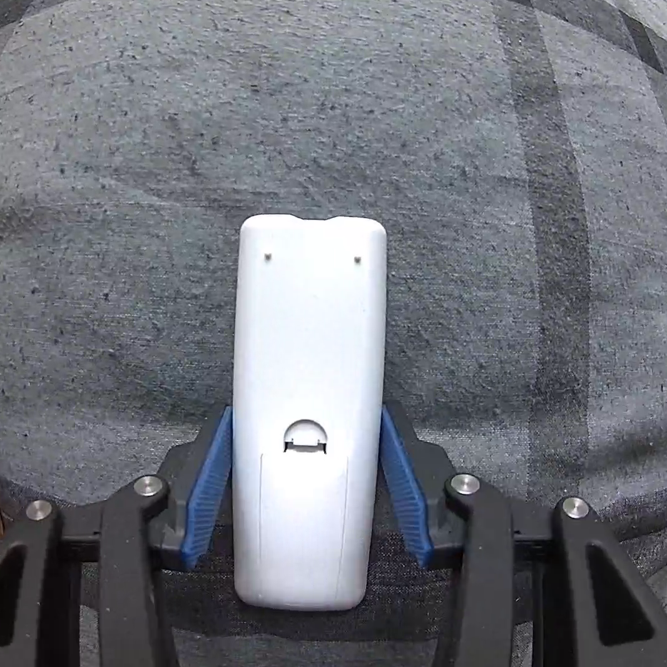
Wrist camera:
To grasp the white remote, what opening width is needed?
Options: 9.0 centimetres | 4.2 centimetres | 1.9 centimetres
4.2 centimetres
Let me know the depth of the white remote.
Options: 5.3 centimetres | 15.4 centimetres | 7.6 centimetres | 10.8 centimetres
10.8 centimetres
